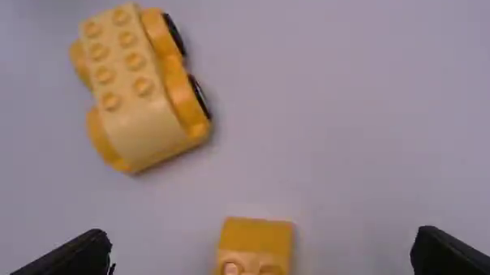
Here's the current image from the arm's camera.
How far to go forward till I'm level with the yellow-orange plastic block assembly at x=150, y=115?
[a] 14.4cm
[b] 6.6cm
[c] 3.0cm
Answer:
[b]
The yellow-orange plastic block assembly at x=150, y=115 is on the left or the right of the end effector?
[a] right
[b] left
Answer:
[b]
